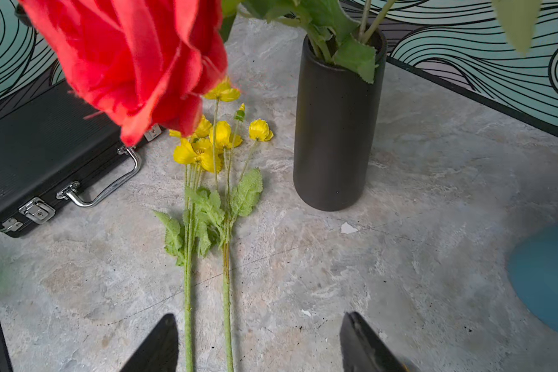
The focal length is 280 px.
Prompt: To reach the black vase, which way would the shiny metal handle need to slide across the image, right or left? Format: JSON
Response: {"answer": "right"}

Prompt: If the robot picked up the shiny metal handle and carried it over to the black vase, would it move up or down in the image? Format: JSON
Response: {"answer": "up"}

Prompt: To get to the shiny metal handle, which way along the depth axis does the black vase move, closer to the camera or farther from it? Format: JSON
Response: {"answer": "farther"}

